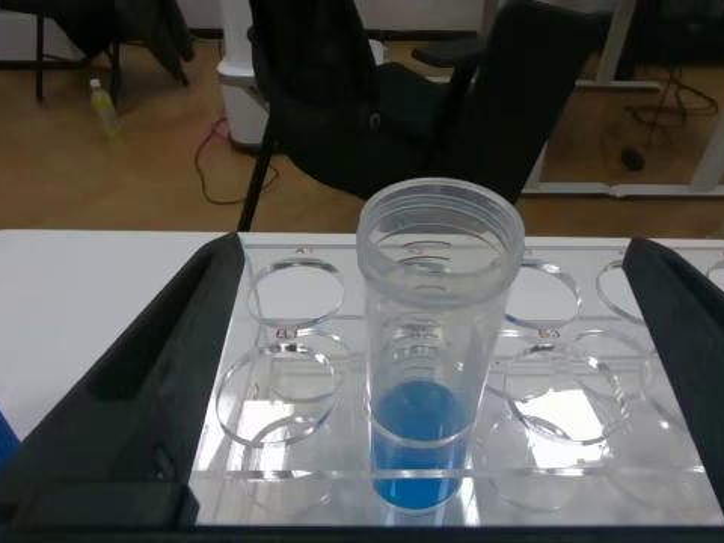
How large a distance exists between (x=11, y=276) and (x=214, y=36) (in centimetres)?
299.9

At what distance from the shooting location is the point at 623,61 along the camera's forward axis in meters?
2.295

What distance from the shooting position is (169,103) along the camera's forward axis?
2142mm

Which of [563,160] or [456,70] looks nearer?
[456,70]

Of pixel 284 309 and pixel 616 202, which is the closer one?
pixel 284 309

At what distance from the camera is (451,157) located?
760 millimetres

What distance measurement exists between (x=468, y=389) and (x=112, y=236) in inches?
9.78

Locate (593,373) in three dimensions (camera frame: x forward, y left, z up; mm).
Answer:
(179, -88, -39)

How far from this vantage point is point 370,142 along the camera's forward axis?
2.566 ft

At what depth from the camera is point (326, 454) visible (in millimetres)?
167

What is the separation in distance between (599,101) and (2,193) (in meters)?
2.322

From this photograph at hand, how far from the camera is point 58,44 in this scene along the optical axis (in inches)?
93.90

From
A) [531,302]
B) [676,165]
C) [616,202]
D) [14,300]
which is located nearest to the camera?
[531,302]

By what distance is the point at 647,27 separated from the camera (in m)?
2.401

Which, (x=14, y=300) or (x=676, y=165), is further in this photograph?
(x=676, y=165)

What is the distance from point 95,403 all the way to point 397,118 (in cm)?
71.4

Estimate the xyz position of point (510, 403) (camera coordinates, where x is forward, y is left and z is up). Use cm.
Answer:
(17.1, -5.3, -4.7)

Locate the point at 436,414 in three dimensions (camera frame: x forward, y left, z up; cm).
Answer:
(10.8, -1.7, -3.2)

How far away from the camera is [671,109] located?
6.701ft

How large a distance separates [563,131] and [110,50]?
2156 mm

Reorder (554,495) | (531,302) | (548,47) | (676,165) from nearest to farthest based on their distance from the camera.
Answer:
(554,495) < (531,302) < (548,47) < (676,165)

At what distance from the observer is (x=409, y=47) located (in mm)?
2717

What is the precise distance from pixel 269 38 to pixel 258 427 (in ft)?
3.106
